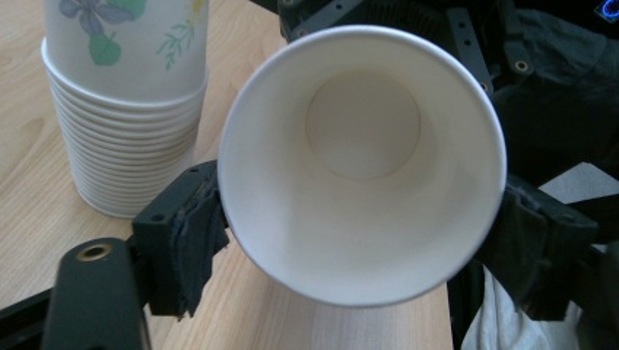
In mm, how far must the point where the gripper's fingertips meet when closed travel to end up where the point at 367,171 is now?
26

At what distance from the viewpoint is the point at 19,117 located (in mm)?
222

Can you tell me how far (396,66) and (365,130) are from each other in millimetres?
35

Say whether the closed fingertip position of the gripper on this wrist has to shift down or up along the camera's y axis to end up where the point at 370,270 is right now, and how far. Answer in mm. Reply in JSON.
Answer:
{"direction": "down", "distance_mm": 20}

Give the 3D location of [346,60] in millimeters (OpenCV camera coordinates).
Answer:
(11, -33, 92)

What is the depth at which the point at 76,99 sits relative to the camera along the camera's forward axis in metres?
0.14

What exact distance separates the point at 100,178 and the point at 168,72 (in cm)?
8.4

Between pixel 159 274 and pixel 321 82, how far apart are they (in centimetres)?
7.5

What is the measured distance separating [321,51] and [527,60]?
11.3 cm

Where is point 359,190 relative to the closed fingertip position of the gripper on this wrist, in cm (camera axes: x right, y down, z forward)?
(1.1, -0.1, 1.4)

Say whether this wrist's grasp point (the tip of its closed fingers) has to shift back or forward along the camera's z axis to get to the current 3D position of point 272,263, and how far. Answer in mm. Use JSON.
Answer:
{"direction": "back", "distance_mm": 27}

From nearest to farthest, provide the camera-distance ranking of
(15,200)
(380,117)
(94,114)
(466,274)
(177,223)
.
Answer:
(177,223) < (380,117) < (94,114) < (15,200) < (466,274)

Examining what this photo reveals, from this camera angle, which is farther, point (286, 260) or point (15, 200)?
point (15, 200)

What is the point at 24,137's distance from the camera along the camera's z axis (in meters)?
0.21

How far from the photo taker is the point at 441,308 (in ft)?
0.86

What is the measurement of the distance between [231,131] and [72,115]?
0.12 meters

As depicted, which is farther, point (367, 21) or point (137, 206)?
point (137, 206)

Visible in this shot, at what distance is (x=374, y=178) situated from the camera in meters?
0.13

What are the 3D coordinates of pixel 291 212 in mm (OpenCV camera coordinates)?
(-6, 12, 102)

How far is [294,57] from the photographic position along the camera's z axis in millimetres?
77

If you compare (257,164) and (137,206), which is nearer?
(257,164)

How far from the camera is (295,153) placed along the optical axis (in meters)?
0.12

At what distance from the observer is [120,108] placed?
0.14 metres

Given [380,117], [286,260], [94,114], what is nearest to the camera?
[286,260]

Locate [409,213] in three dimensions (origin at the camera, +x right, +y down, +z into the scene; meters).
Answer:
(0.033, 0.013, 0.104)

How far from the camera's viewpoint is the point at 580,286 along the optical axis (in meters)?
0.07

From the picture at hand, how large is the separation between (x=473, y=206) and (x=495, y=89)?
83 millimetres
